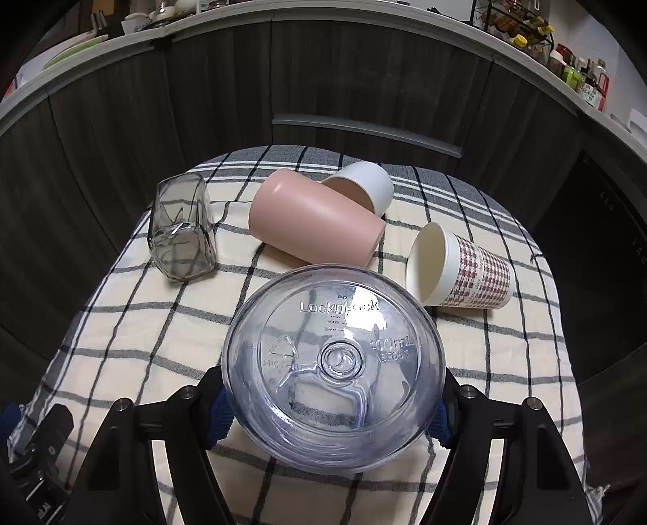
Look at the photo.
What's the straight distance from the pink cup at [297, 215] over to the checked cloth at [144, 338] (cm)? Reply in plain English.
As the crow flies, the pink cup at [297, 215] to the checked cloth at [144, 338] is 17.4 centimetres.
Find the true width of the pink cup at [297, 215]. (in cm) Reply in plain English.
The physical width of the pink cup at [297, 215] comes out to 6.5 centimetres.
Estimate how far from the lens the checked cloth at [144, 338] is. (in cm) Reply in plain English.
From the lens, the checked cloth at [144, 338] is about 17.3 centimetres away.
